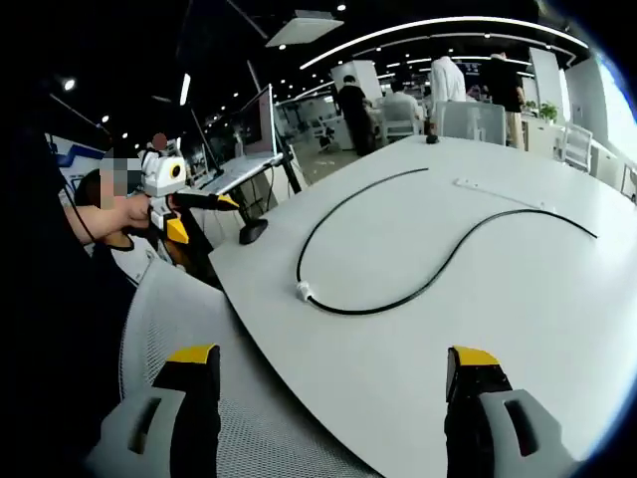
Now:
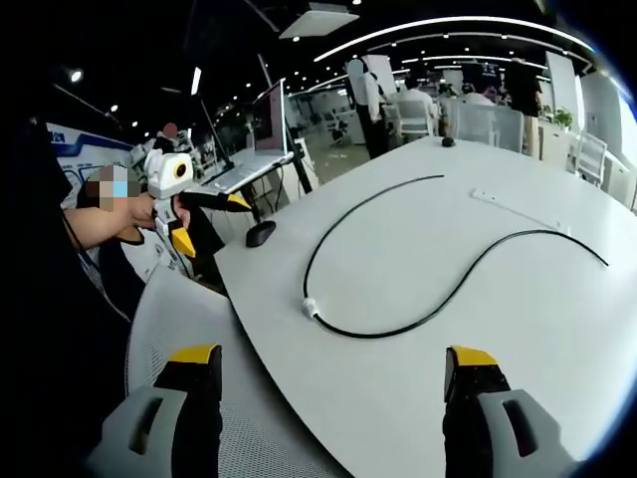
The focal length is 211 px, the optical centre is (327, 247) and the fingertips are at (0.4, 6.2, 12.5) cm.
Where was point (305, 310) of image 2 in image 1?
[299, 294]
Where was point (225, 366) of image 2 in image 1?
[223, 366]
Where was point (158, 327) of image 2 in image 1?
[154, 319]
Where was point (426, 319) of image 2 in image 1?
[417, 293]
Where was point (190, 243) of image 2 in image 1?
[185, 232]
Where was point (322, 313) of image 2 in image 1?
[316, 294]
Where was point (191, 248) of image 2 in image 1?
[186, 236]
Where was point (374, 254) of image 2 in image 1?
[364, 240]
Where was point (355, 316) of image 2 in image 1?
[347, 295]
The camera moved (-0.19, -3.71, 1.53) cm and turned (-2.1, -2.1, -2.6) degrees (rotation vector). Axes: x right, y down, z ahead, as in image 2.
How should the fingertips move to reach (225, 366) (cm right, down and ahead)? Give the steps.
In image 1: (223, 366)
Lens distortion: too large to triangulate
Estimated depth ≈ 24.6 cm
Right of the camera ≈ -14.8 cm
Down from the camera ≈ 17.5 cm
From the fingertips = (right, down, depth) - fingertips = (-14.8, 17.5, 24.6) - (0.4, 6.2, 12.5) = (-15.2, 11.3, 12.1) cm
Between the fingers? no
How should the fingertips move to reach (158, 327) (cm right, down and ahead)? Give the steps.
In image 1: (154, 319)
Lens distortion: too large to triangulate
Estimated depth ≈ 20.9 cm
Right of the camera ≈ -23.5 cm
Down from the camera ≈ 11.2 cm
From the fingertips = (right, down, depth) - fingertips = (-23.5, 11.2, 20.9) - (0.4, 6.2, 12.5) = (-23.9, 5.0, 8.4) cm
Between the fingers? no
